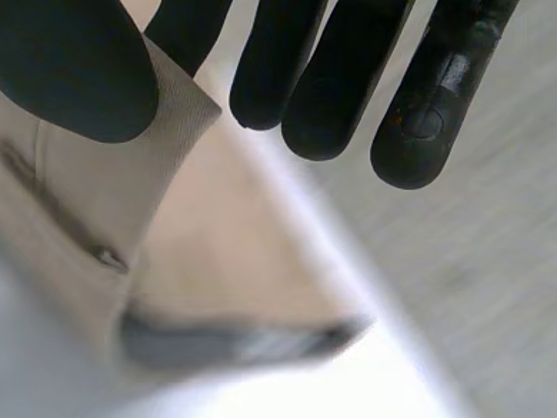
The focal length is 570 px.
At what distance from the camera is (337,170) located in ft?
2.04

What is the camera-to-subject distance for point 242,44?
678 mm

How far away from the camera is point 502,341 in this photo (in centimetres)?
55.1

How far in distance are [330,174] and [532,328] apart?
9.63 inches

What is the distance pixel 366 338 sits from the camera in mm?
483

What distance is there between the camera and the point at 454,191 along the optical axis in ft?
1.86

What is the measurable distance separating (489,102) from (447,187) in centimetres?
9.1

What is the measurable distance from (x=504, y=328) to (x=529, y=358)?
32 mm

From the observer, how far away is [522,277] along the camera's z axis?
0.54 m

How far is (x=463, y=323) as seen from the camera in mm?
566

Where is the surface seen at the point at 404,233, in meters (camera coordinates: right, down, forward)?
(0.128, 0.024, 0.591)

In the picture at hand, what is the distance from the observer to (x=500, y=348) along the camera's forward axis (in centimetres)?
55.2

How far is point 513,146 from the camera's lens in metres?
0.54

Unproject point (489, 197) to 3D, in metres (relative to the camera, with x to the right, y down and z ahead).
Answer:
(0.201, -0.012, 0.554)

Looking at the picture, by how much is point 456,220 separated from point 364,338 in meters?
0.17

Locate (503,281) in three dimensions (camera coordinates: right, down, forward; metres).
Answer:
(0.210, 0.068, 0.550)
